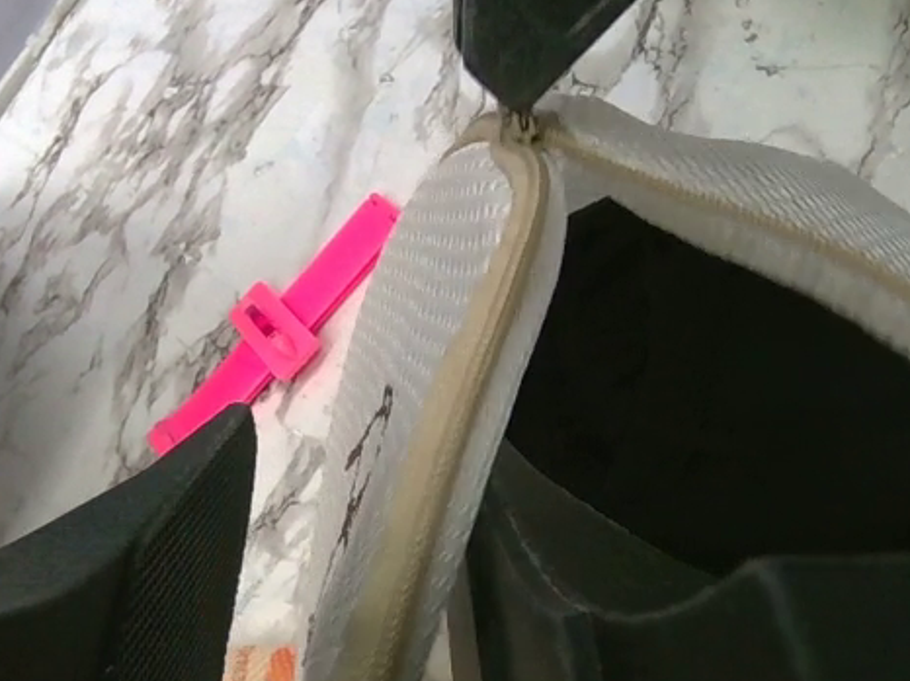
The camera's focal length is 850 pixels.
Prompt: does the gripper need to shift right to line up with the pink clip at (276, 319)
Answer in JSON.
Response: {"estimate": false}

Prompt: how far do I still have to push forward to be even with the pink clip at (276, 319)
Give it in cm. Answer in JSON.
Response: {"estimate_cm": 16.6}

